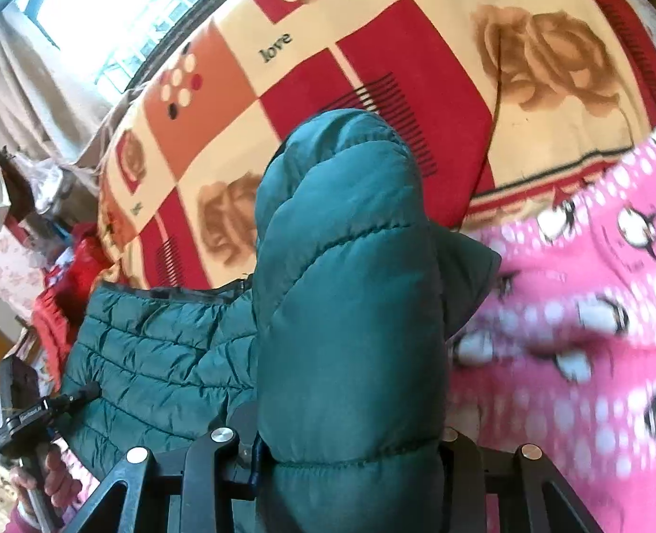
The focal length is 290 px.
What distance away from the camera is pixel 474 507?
0.044m

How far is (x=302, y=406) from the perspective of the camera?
0.243 feet

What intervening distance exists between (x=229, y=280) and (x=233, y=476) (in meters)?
0.463

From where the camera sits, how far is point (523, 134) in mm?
248

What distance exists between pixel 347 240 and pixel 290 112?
348 millimetres

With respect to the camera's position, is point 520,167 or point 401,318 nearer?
point 401,318

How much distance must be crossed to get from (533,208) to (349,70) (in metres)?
0.270

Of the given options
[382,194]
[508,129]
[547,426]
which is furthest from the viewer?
[508,129]

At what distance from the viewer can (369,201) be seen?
0.289 feet

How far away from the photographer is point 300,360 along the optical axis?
8.2 centimetres

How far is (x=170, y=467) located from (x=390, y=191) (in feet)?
0.352

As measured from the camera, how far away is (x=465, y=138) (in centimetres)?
28.0

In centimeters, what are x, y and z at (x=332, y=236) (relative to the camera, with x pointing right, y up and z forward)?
(0.2, 0.9, 8.9)

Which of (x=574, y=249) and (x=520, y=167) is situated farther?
(x=520, y=167)

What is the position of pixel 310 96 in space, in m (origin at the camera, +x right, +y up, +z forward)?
(-0.023, 0.228, 0.343)

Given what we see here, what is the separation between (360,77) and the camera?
0.309 m

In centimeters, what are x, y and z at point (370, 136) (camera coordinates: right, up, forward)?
(1.6, 5.1, 10.6)

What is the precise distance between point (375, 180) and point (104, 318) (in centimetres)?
37.8

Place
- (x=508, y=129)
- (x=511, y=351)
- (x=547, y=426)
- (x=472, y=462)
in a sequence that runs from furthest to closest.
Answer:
(x=508, y=129) > (x=511, y=351) > (x=547, y=426) > (x=472, y=462)

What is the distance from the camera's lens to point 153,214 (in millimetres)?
603

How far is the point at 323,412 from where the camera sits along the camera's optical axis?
0.069 meters

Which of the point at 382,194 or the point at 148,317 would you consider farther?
the point at 148,317

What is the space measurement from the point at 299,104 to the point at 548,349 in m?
0.395
